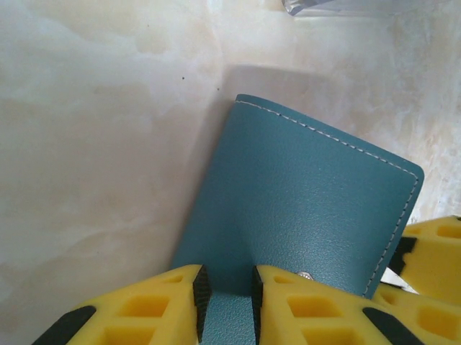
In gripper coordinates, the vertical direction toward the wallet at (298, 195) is up.
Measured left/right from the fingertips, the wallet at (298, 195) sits 23 mm right.
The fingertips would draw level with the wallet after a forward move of 10 mm.
